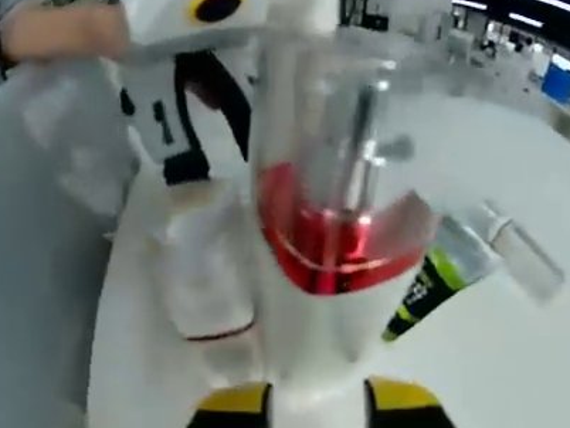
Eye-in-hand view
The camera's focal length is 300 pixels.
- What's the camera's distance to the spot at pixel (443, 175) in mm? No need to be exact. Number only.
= 336
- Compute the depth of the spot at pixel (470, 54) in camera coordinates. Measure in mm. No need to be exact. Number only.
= 2431
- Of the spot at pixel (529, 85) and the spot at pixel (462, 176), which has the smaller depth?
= spot at pixel (462, 176)
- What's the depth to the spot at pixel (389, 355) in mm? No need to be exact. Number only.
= 162
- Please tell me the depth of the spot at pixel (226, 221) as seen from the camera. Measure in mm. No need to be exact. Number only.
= 81
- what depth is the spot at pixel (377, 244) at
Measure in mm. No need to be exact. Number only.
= 64
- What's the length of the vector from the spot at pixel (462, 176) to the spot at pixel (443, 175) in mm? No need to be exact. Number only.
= 33
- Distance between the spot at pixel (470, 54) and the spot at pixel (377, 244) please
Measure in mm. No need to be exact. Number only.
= 3531
